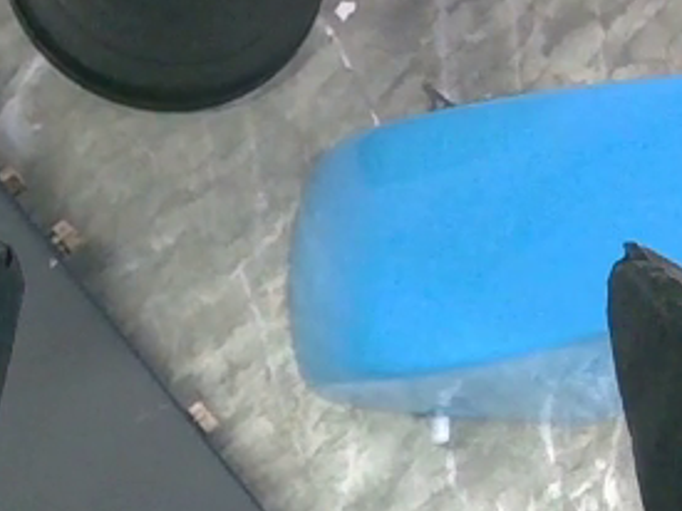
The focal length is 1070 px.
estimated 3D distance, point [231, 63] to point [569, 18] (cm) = 13.4
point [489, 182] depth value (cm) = 24.8
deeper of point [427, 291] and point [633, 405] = point [427, 291]
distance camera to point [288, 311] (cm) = 36.1
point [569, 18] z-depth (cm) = 39.8
